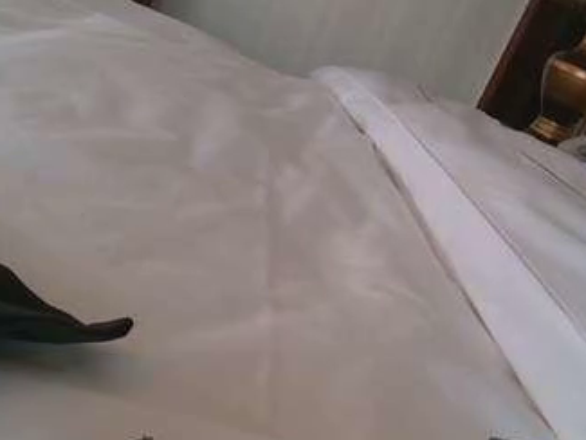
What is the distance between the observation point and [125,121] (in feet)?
1.867

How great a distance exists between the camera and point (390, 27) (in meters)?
3.306

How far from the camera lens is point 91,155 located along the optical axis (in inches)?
18.94

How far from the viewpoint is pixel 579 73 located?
2.096 metres

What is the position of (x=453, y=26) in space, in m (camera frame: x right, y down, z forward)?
(0.732, -0.875, 3.318)

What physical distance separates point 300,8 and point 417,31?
545 mm

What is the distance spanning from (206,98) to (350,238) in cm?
27.5

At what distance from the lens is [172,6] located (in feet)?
10.555

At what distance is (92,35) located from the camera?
78.8cm

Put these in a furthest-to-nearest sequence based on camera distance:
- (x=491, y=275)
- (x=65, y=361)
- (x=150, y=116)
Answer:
1. (x=150, y=116)
2. (x=491, y=275)
3. (x=65, y=361)

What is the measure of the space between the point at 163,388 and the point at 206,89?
541 mm

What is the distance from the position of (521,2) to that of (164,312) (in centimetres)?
332.3

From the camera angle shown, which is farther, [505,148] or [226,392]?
[505,148]

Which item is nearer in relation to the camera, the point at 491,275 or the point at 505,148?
the point at 491,275

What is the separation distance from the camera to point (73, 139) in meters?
0.491

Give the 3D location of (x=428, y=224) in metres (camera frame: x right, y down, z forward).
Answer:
(0.125, 0.005, 0.659)

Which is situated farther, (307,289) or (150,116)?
(150,116)

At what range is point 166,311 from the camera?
338 millimetres

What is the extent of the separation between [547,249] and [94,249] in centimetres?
32.4

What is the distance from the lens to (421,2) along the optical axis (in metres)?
3.278

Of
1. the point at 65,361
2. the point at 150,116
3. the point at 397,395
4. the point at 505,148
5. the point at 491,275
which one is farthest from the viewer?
the point at 505,148

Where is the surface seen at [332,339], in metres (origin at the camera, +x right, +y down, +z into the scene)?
(0.021, 0.064, 0.373)

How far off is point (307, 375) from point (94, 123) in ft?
0.970
